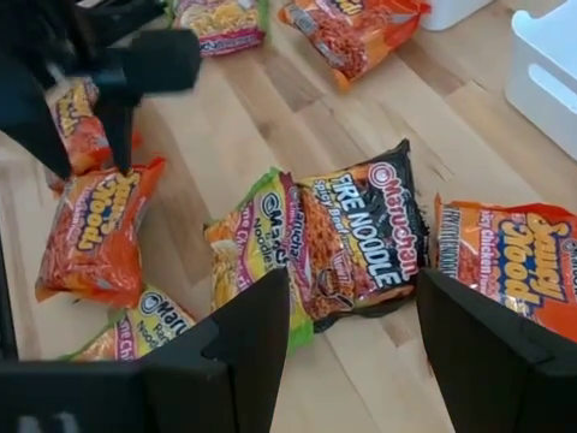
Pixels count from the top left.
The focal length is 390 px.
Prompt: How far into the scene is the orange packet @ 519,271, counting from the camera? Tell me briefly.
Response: Estimated at 25.5 cm.

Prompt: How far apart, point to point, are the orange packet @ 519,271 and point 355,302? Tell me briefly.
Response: It's about 12.1 cm.

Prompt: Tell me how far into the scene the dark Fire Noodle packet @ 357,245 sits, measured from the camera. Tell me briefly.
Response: Looks like 30.7 cm.

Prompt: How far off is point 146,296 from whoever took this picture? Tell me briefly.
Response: Looks like 37.1 cm.

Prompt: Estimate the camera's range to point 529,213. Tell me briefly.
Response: It's 28.2 cm away.

